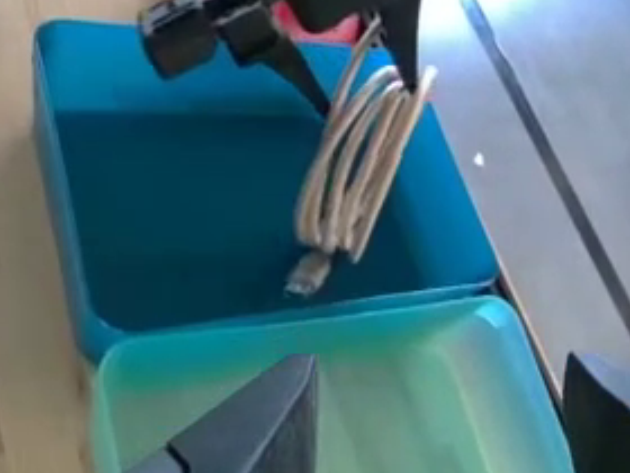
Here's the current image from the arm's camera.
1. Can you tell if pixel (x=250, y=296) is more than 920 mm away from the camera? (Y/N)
N
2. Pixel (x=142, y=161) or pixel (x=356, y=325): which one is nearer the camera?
pixel (x=356, y=325)
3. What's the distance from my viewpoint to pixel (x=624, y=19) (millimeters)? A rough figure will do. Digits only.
2838
